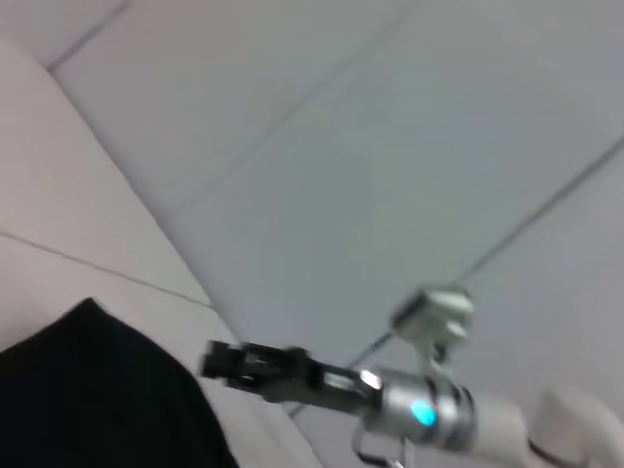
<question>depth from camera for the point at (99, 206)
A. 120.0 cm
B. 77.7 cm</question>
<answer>B. 77.7 cm</answer>
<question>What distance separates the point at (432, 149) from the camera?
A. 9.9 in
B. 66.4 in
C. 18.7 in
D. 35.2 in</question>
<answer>D. 35.2 in</answer>
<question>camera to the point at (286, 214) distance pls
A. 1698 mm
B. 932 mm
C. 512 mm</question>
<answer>B. 932 mm</answer>
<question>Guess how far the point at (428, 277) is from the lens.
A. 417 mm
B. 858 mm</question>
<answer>B. 858 mm</answer>
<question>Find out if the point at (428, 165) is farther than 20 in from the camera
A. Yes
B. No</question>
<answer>A. Yes</answer>
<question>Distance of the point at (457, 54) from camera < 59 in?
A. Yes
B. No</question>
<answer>A. Yes</answer>
